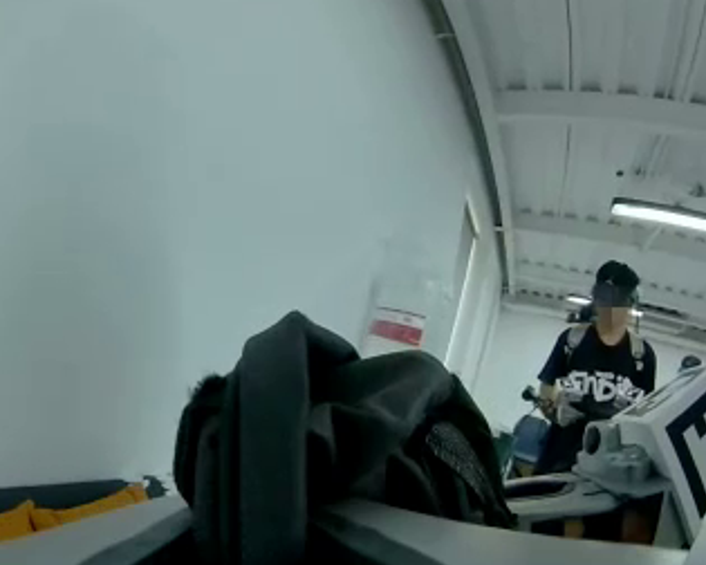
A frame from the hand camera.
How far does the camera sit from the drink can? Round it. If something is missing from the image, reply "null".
null
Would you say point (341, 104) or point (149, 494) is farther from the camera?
point (341, 104)
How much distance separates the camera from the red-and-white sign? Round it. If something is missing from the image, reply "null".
Its depth is about 105 cm.
